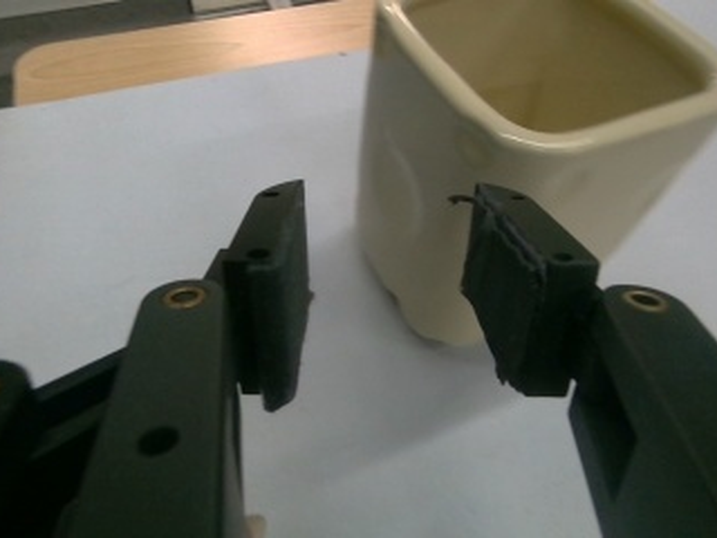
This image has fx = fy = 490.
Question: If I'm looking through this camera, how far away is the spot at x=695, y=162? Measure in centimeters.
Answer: About 26.9 cm

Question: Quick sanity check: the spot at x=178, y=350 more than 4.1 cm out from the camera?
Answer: Yes

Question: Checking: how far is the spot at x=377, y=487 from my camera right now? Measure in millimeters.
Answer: About 165 mm

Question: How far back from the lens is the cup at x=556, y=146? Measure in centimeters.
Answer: About 10.9 cm

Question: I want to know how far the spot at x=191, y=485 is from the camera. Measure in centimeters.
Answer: About 5.1 cm

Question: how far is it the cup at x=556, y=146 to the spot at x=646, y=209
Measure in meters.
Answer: About 0.065 m

